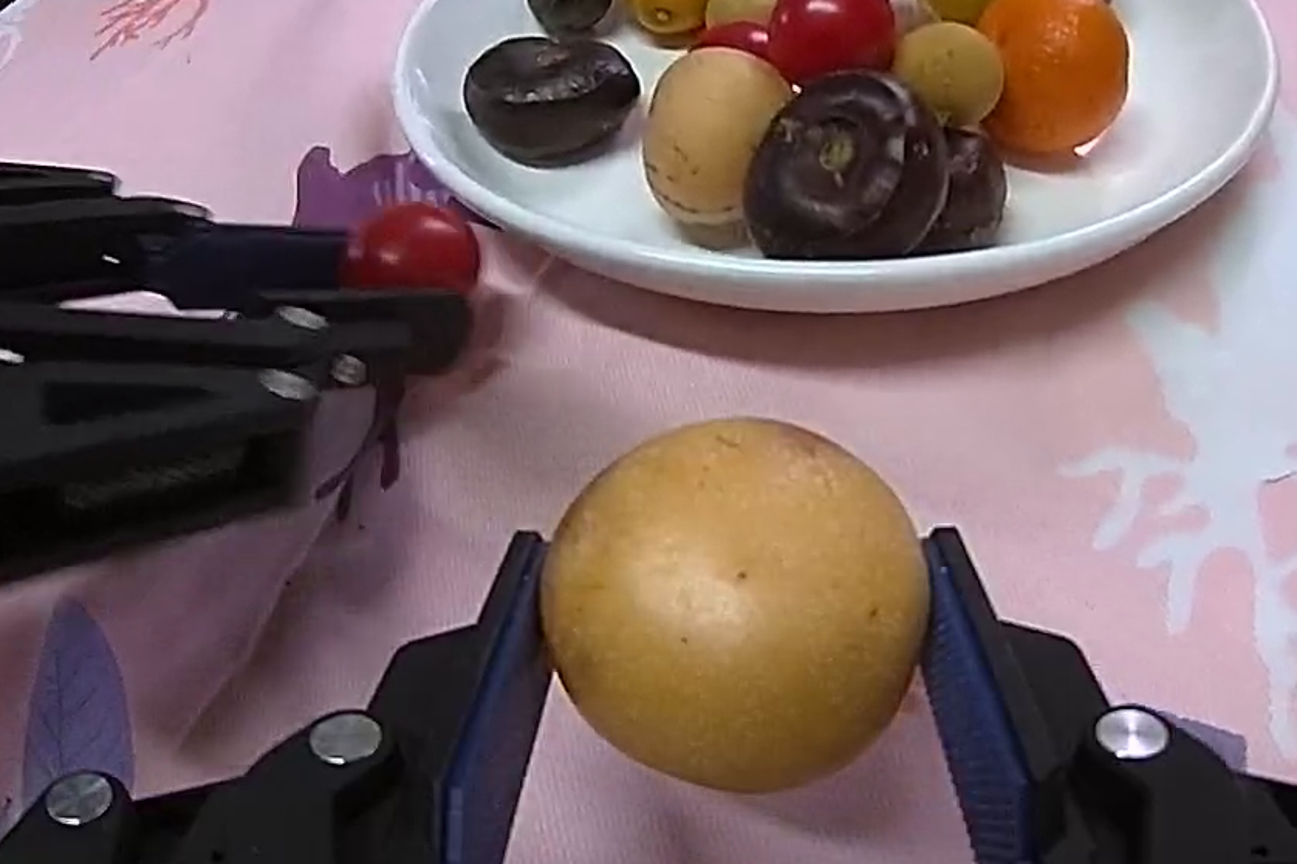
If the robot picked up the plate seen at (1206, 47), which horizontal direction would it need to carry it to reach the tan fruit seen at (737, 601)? left
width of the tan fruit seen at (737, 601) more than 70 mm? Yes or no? no
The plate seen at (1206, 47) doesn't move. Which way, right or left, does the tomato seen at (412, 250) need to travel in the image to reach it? right
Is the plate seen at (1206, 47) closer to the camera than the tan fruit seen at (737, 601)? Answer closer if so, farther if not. farther
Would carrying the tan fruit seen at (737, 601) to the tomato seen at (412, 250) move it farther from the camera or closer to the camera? farther
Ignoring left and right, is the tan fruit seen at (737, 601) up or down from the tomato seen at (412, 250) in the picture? down
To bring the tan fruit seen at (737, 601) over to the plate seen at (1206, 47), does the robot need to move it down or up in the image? up
